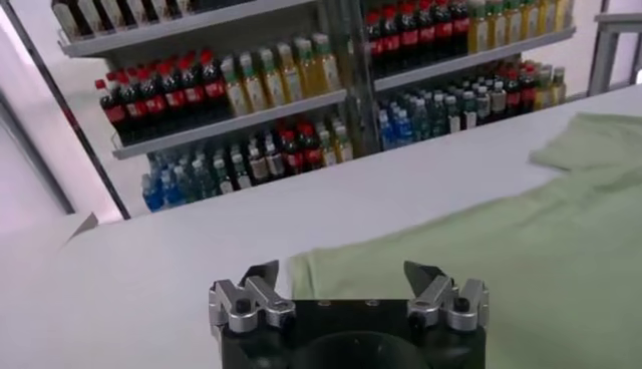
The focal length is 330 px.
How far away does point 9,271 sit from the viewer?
17.09 inches

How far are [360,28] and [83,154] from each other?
1681 mm

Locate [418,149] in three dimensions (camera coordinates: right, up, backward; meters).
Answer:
(0.148, 0.061, -0.503)

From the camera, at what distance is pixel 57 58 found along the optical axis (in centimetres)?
142.5

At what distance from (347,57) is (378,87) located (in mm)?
187

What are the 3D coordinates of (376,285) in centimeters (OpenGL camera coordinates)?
(5.0, -8.5, -29.5)

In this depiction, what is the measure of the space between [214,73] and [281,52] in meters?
0.252

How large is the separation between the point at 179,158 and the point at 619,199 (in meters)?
1.408

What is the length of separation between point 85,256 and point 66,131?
1.766m

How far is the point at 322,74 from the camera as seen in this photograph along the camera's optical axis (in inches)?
49.01

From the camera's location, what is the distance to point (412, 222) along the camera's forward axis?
36.0 centimetres

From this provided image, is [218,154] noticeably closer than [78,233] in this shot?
No

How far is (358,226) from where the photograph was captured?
373 millimetres

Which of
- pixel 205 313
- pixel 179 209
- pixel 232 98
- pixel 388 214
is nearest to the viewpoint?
pixel 205 313

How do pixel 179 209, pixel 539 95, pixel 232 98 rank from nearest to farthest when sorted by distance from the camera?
pixel 179 209 < pixel 232 98 < pixel 539 95

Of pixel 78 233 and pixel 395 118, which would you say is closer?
pixel 78 233

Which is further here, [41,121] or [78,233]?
[41,121]

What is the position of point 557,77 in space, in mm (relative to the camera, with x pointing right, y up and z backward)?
(1013, 481, -1406)

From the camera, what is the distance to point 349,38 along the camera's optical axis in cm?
110.7

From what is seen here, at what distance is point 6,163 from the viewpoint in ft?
5.745

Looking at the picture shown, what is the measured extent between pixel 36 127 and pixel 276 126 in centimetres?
134.9

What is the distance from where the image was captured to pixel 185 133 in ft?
3.938

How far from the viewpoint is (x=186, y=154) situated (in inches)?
55.00
